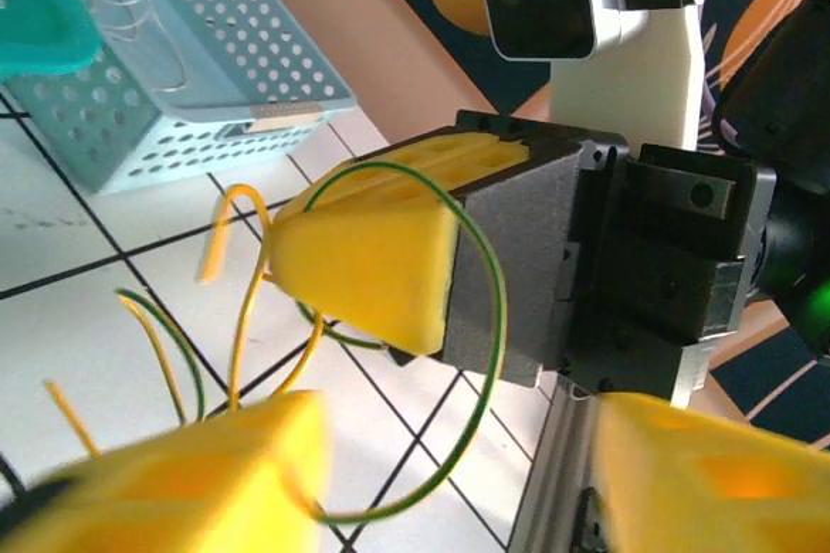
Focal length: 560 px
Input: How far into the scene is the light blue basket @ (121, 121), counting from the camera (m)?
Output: approx. 0.291m
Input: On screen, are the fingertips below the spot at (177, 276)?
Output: yes
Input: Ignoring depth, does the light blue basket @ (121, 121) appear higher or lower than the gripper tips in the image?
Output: higher
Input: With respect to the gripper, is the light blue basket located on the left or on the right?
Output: left
